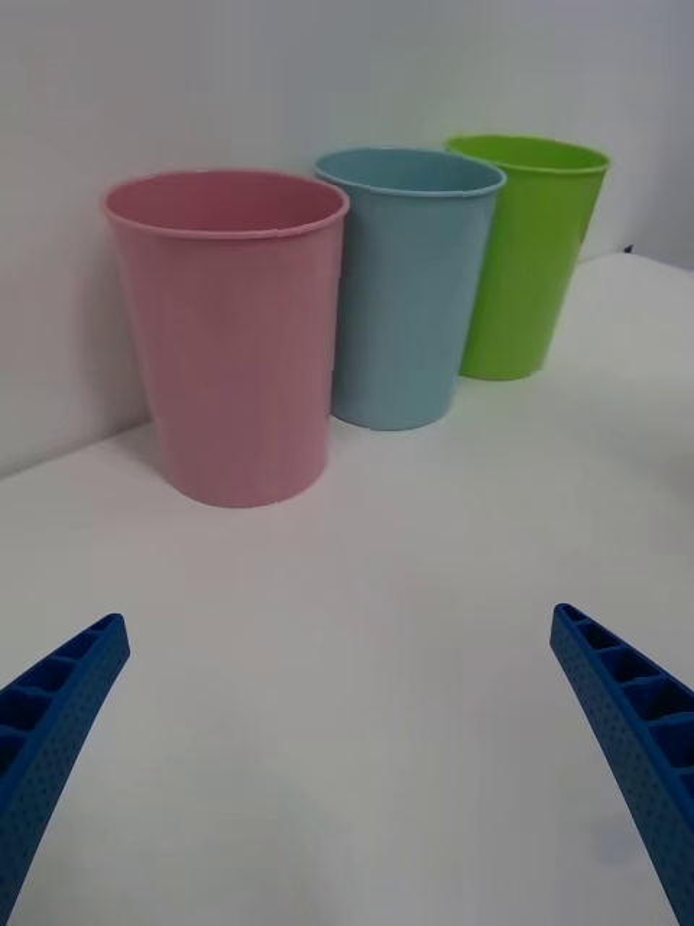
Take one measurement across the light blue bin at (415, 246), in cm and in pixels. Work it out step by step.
True size ~ 26.5 cm
Endpoints: (410, 149), (410, 427)
Size in pixels = 427 - 149 = 278 px
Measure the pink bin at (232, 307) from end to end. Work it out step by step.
True size ~ 26.5 cm
Endpoints: (226, 171), (226, 505)
Size in pixels = 505 - 171 = 334 px
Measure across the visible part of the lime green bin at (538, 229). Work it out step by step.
True size ~ 25.4 cm
Endpoints: (527, 137), (537, 369)
Size in pixels = sqrt((537 - 527)**2 + (369 - 137)**2) = 232 px
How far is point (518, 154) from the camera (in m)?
0.629
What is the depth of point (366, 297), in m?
0.481
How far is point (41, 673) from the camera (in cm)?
12.2
